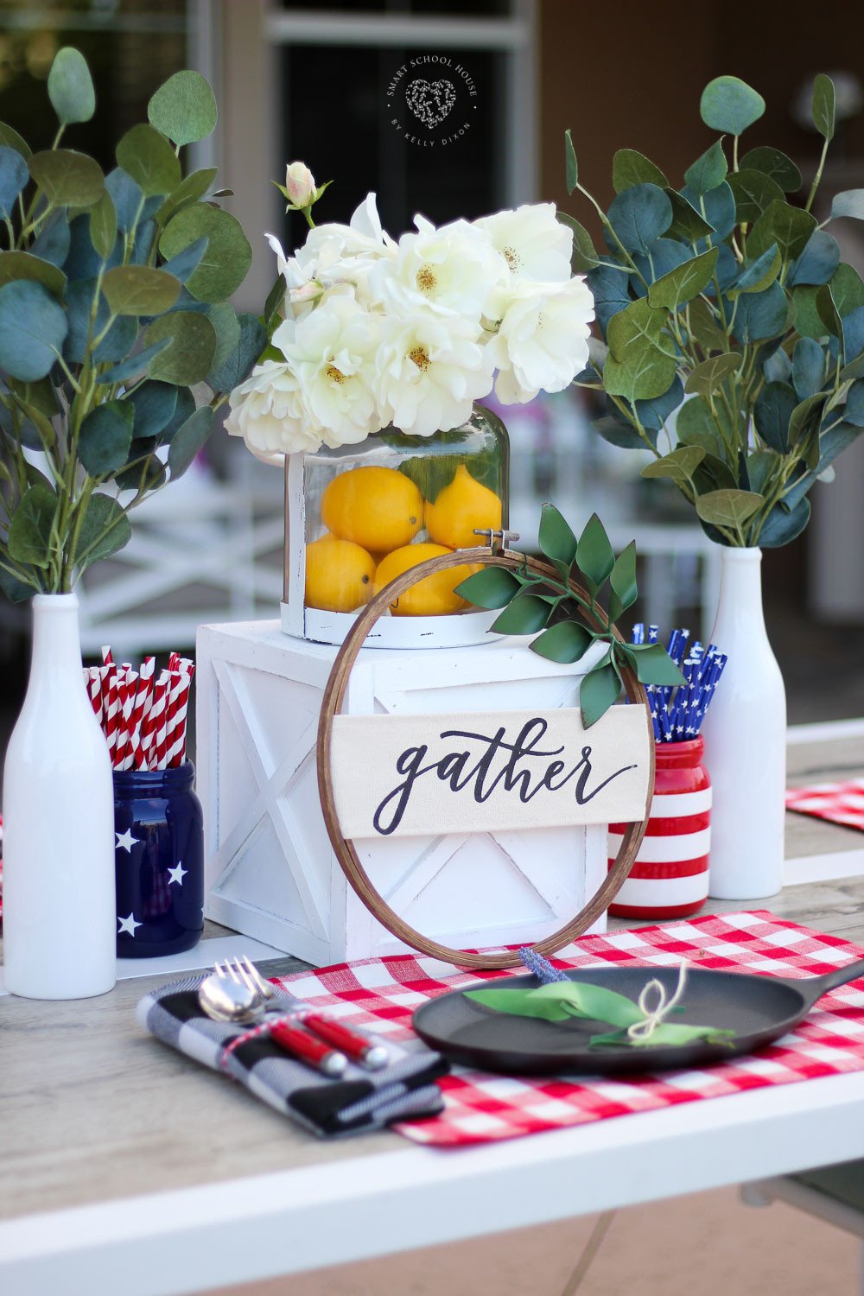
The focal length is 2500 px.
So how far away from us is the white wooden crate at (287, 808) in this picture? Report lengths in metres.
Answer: 1.87 m
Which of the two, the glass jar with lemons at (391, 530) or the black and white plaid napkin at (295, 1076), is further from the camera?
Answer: the glass jar with lemons
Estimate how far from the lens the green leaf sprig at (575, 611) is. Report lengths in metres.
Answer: 1.89 m
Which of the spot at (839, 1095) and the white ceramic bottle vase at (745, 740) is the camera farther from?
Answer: the white ceramic bottle vase at (745, 740)
